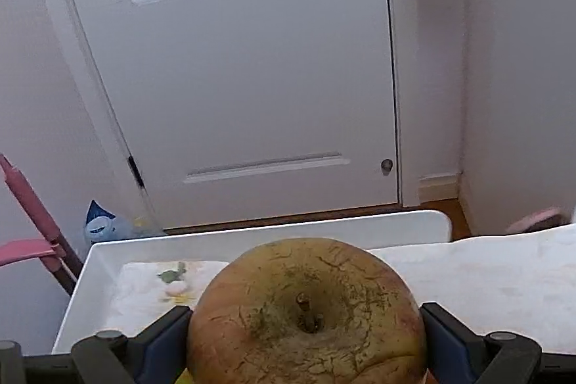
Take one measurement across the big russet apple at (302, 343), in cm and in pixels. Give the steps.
True size ≈ 6.3 cm
Opposite edges: (188, 343), (425, 343)
Size in pixels = 425 − 188 = 237 px
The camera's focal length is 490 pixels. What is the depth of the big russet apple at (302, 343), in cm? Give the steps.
Distance = focal length × true size / size in pixels = 490 × 6.3 / 237 = 13.0 cm
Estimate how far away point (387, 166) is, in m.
1.408
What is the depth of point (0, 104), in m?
0.855
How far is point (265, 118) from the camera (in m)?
1.290
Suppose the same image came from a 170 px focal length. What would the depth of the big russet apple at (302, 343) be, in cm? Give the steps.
Distance = focal length × true size / size in pixels = 170 × 6.3 / 237 = 4.5 cm
